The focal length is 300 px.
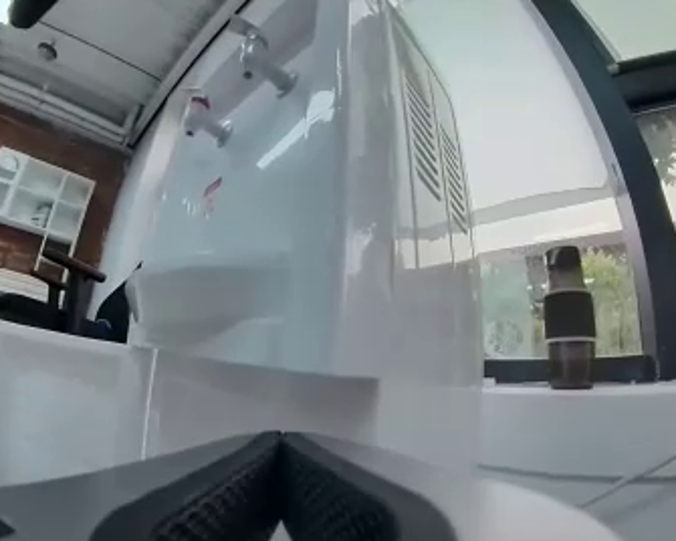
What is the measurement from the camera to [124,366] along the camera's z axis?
0.290 metres

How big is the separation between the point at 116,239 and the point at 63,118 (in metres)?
1.620

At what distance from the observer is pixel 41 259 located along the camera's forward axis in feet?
6.683

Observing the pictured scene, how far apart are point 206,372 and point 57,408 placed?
10.25 inches

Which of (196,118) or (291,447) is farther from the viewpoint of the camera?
(196,118)

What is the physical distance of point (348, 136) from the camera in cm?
15.3

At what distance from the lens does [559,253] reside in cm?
50.7

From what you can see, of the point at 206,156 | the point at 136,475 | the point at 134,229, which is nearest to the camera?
the point at 136,475

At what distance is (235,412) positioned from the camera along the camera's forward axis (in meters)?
0.206

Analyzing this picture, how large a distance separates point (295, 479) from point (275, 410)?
0.313 ft

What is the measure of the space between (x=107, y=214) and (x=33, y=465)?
3.291m

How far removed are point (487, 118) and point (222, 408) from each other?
992mm

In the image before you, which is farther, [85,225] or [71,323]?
[85,225]

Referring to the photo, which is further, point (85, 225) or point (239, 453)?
point (85, 225)

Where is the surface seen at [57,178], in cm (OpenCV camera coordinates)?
(-270.6, -94.2, 217.2)

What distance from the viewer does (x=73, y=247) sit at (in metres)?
2.274

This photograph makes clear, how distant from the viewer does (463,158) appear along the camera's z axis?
0.392m

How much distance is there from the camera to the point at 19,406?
259 millimetres

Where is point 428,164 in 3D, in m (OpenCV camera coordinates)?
(0.081, -0.093, 0.260)

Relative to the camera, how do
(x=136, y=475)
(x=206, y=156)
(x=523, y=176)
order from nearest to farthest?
1. (x=136, y=475)
2. (x=206, y=156)
3. (x=523, y=176)

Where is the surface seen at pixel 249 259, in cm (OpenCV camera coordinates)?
(-4.5, -0.6, 14.9)

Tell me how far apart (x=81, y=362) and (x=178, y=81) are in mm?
2968

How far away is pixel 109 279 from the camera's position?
1.983 meters
